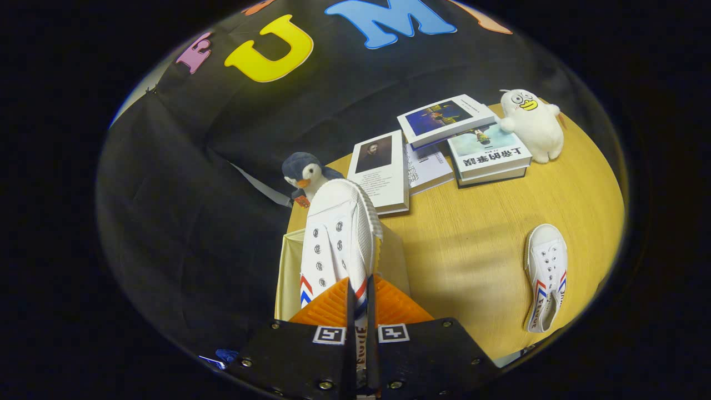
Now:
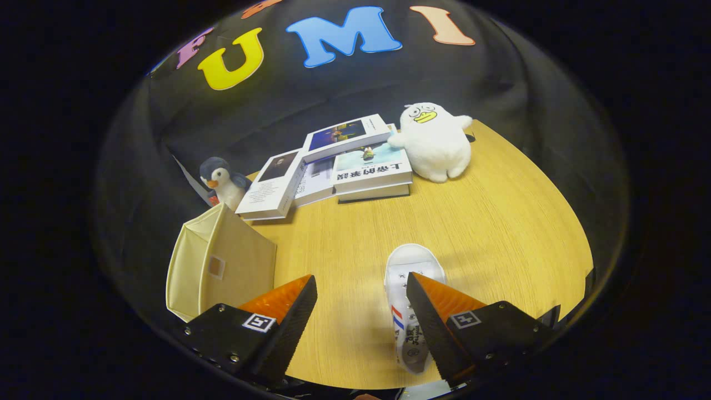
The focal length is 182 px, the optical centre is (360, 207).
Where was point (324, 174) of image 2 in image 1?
[434, 159]
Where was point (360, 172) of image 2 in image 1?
[486, 157]
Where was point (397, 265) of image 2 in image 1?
[539, 245]
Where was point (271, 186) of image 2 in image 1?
[380, 177]
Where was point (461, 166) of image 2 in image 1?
[559, 149]
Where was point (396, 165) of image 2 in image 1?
[517, 150]
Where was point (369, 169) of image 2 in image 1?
[493, 153]
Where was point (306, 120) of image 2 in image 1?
[381, 102]
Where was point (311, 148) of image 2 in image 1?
[417, 132]
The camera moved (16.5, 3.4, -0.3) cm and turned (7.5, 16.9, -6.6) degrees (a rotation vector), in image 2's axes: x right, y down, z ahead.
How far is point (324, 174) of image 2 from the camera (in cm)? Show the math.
Match in image 1: (434, 159)
Lens distortion: too large to triangulate
Depth by eye ~ 47.8 cm
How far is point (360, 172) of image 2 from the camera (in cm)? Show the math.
Match in image 1: (486, 157)
Lens distortion: too large to triangulate
Depth by eye ~ 36.8 cm
